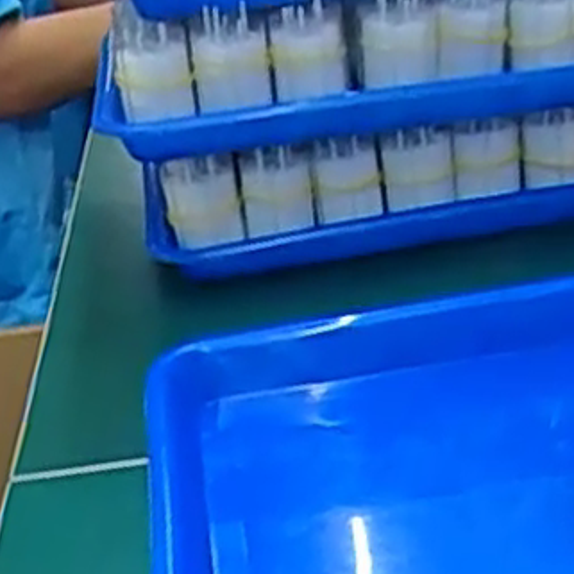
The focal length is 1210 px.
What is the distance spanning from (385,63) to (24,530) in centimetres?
32.3

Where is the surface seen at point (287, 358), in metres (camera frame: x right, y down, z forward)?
(0.000, 0.034, 0.568)

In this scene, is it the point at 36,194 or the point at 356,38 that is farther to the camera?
the point at 36,194

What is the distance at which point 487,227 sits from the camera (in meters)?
0.70

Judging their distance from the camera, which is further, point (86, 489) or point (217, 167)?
point (217, 167)

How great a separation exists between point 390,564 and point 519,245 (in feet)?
0.68

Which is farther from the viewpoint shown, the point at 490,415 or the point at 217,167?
the point at 217,167

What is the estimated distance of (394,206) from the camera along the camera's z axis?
0.69 metres

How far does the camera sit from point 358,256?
690mm

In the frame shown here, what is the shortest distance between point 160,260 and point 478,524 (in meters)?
0.23

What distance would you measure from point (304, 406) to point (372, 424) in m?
0.03

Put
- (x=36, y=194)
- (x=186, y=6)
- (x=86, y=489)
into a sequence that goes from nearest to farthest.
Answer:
(x=86, y=489) < (x=186, y=6) < (x=36, y=194)

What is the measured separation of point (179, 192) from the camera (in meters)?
0.68

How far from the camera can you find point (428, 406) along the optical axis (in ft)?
1.88

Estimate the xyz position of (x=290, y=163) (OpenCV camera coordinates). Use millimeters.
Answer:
(2, -68, 675)

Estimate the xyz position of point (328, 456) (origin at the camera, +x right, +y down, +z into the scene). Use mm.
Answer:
(20, 82, 582)

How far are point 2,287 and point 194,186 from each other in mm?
543

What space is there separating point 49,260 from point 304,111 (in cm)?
58.5

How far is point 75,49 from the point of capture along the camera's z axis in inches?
41.63

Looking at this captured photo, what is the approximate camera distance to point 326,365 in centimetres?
56.9

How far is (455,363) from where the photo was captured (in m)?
0.57

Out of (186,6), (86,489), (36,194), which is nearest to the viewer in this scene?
(86,489)

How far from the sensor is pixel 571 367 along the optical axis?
57.3cm
